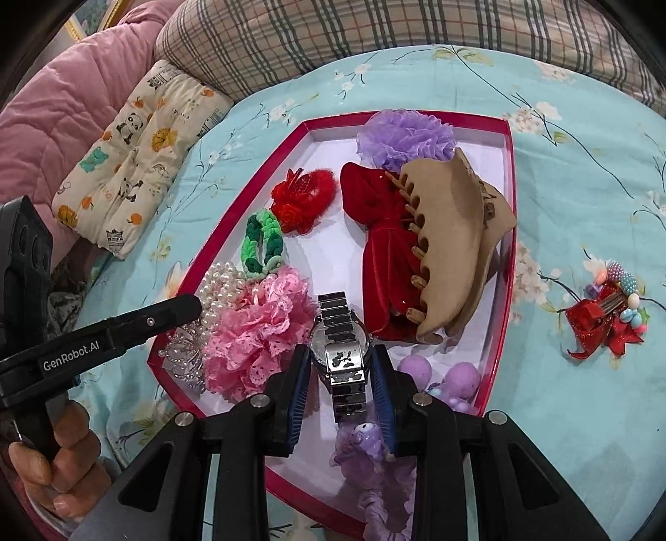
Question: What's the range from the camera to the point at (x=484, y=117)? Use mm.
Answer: ~155 mm.

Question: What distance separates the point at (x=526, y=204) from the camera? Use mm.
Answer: ~144 mm.

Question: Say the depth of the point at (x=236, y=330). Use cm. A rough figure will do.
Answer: ~12 cm.

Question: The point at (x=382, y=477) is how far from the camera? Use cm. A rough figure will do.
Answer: ~8 cm.

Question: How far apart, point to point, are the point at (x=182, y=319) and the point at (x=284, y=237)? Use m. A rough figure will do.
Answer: ~0.10 m.

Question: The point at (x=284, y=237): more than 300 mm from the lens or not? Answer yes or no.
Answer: No.

